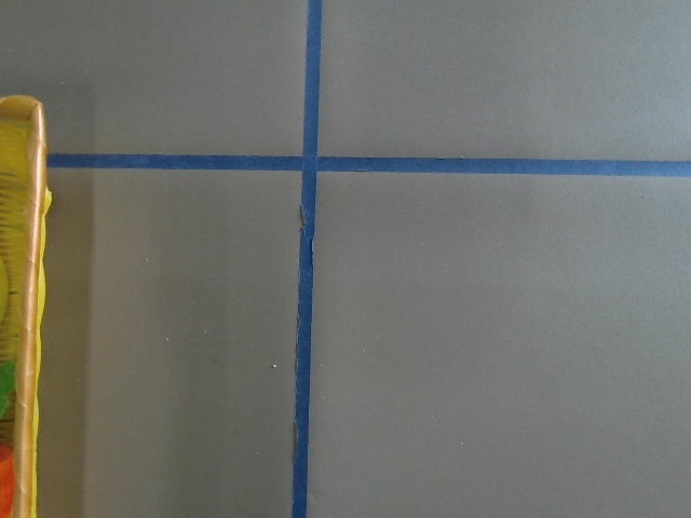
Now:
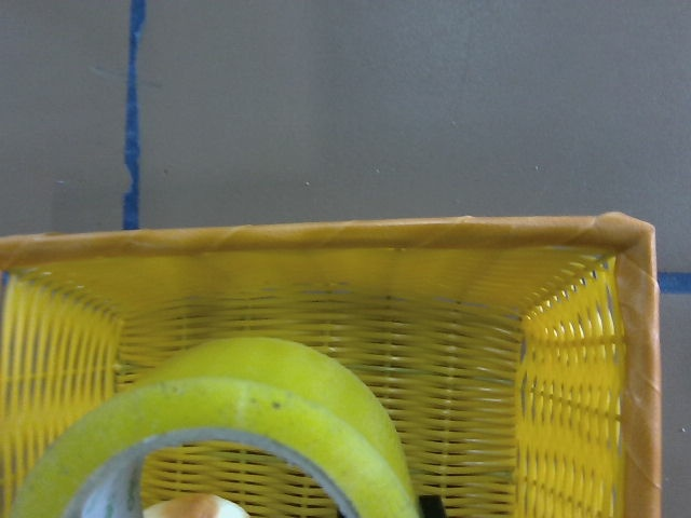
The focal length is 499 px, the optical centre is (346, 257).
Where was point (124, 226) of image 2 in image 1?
out of view
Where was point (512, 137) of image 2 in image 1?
[47, 60]
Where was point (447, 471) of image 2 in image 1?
out of view
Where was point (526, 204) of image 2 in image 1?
[54, 107]
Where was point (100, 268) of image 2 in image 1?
out of view
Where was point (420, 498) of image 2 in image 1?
out of view
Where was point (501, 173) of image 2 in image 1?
[39, 85]
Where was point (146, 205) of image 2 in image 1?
out of view
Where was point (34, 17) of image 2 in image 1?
out of view
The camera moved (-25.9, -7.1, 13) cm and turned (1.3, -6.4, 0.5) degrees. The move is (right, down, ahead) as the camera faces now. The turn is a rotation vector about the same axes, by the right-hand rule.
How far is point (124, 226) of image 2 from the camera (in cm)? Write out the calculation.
In image 1: out of view, so can't triangulate
Estimated depth: about 28.6 cm
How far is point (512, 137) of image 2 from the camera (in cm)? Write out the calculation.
In image 1: (47, 60)
Lens distortion: small
Corrected for the turn = (47, 60) rotated by (-1.3, 6.4, -0.5) degrees = (119, 86)
Disparity in x = 119 - 512 = -393 px
Pixels from centre = 119 - 346 = -227 px
Depth = (focal length * move right - pixels from centre * move ahead) / disparity = (499 * (-25.9) - (-227) * 13) / (-393) = (-12924.1 - (-2951)) / (-393) = -9973.1 / (-393) = 25.4 cm
